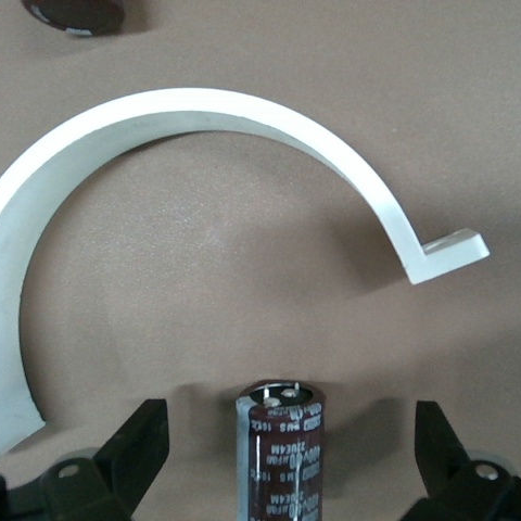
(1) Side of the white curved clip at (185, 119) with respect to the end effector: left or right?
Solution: Easy: left.
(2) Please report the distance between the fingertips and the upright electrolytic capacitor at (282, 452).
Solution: About 0.034 metres.
